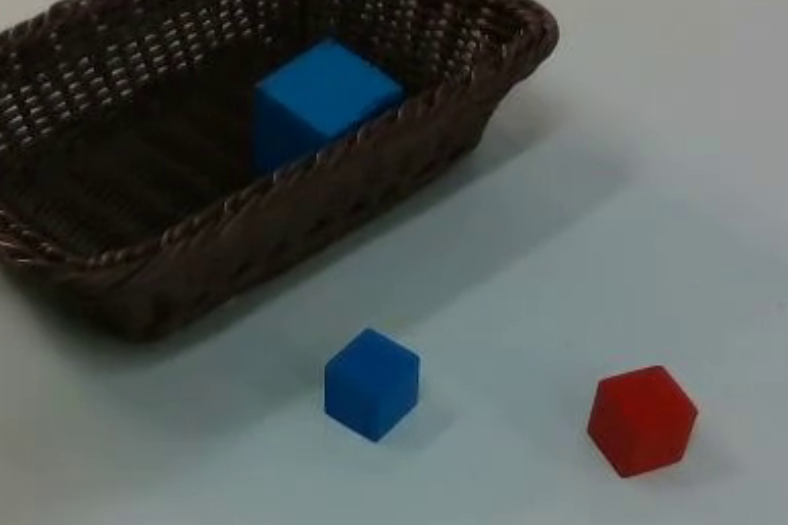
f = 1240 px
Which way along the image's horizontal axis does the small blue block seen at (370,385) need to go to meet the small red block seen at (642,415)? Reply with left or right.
right

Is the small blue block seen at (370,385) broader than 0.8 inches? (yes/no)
yes

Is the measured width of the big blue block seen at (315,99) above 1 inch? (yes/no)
yes

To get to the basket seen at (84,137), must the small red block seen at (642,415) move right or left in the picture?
left

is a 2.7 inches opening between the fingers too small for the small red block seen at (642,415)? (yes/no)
no

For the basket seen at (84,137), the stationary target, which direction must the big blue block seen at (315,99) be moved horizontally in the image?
left

